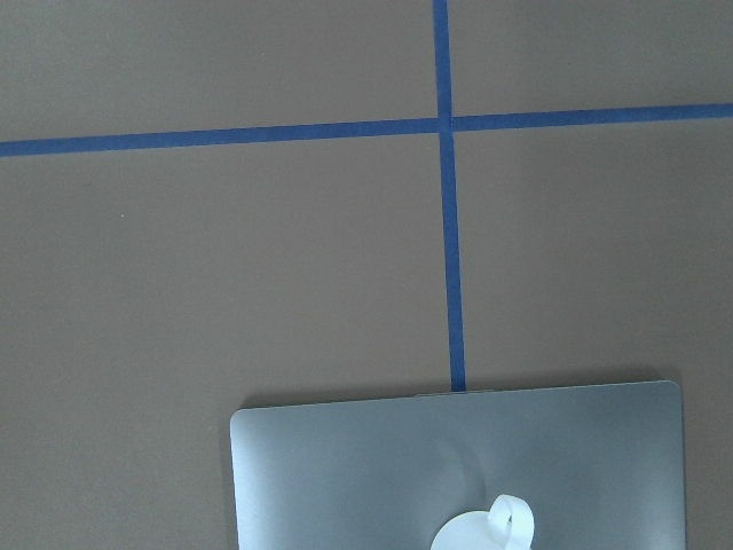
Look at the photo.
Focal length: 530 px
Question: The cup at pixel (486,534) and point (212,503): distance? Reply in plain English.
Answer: The distance of the cup at pixel (486,534) from point (212,503) is about 18.8 centimeters.

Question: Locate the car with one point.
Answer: I can't find the car in this picture.

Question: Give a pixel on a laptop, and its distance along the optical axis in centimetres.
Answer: (367,460), 36.2 centimeters

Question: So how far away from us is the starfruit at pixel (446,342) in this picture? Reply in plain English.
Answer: I'd need a view that shows the starfruit, and this one doesn't.

